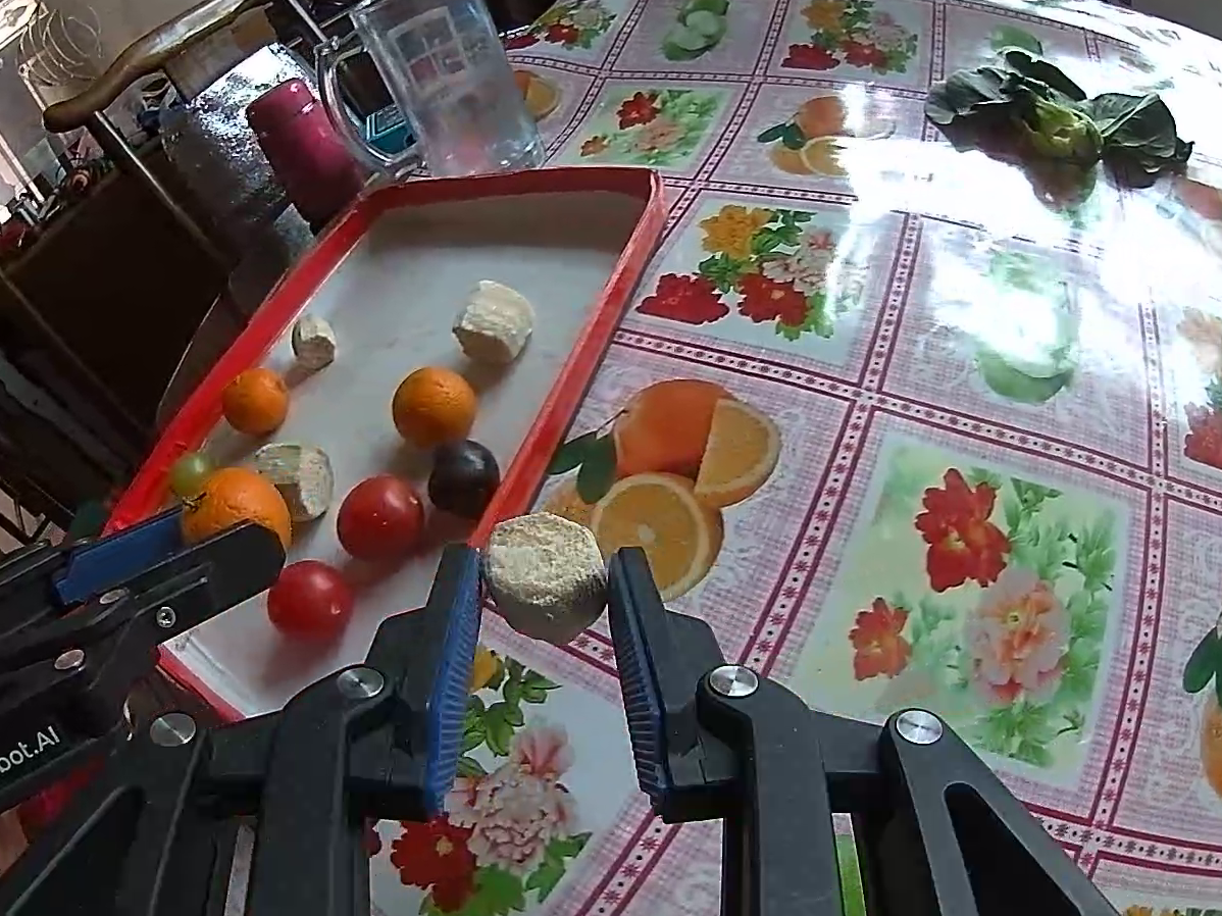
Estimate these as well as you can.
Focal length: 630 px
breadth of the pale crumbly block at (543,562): 23mm
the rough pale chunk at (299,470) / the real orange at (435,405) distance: 61mm
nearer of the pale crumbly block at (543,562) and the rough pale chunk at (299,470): the pale crumbly block
